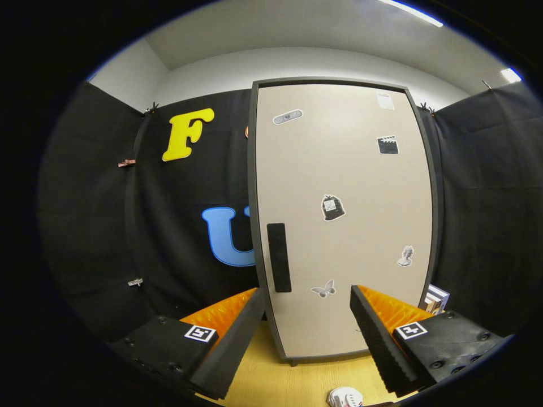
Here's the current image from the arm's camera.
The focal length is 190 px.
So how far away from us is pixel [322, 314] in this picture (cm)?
30.4 cm
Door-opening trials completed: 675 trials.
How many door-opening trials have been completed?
A total of 675 trials have been completed.
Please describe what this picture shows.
A wide-angle view shows two gripper fingers with orange parts in front of a pale, dark-framed door decorated with stickers, with black drapes and large colourful letters behind it.
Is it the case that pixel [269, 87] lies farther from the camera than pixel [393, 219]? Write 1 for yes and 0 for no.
1
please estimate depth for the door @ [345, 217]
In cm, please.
29.4 cm
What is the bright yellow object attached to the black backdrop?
A letter F
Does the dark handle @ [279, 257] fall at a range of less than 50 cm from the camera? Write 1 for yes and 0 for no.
1
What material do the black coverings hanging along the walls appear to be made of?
Black fabric
